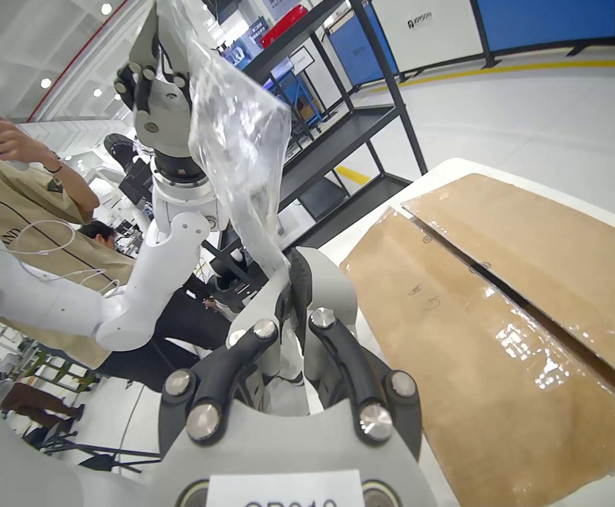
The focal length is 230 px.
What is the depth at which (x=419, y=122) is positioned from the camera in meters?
1.971

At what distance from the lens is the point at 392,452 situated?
0.209ft

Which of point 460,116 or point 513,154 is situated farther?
point 460,116

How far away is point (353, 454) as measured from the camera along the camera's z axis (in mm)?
63

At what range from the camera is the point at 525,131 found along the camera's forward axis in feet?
3.980

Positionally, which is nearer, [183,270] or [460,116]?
[183,270]

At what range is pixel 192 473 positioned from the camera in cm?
6.0

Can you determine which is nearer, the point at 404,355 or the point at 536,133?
the point at 404,355

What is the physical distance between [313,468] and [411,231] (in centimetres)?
28.9

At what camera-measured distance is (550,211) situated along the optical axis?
0.224 metres

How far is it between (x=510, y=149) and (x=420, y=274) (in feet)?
4.974

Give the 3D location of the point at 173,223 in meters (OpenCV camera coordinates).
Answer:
(-0.180, -0.044, 0.323)

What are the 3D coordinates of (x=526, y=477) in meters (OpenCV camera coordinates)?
(0.145, 0.141, 0.130)

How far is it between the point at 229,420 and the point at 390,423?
4.6cm

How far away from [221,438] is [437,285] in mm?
245

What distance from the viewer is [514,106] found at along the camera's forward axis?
1.384 metres

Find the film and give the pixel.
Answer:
(235, 126)

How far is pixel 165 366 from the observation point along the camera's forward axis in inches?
28.42
